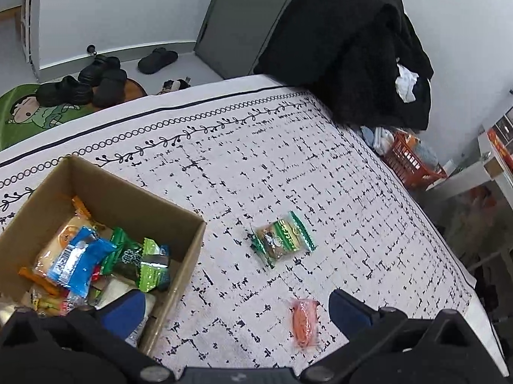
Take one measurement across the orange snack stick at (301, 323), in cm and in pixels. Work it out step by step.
True span ≈ 3.1 cm
Opposite edges: (291, 324), (318, 323)
Span in pixels = √((318 − 291)² + (324 − 323)²) = 27 px
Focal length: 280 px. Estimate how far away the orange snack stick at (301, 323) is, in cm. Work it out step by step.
Distance from the camera = focal length × true span ÷ span in pixels = 280 × 3.1 ÷ 27 = 32.1 cm
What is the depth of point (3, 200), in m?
0.259
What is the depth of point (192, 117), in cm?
43.3
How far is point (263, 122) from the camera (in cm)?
48.3
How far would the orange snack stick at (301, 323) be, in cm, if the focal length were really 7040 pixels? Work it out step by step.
Distance from the camera = focal length × true span ÷ span in pixels = 7040 × 3.1 ÷ 27 = 808.3 cm
